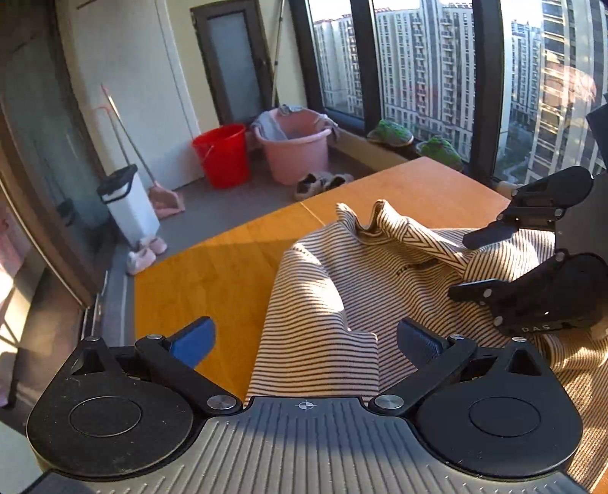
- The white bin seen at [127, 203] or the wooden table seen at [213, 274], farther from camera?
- the white bin
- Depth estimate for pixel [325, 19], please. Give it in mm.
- about 1323 mm
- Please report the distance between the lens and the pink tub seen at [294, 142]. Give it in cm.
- about 133.0 cm
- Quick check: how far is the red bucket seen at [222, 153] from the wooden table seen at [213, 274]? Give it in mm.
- about 1349 mm
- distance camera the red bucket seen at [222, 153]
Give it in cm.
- about 148.2 cm
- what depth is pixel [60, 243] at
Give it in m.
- about 0.809 m
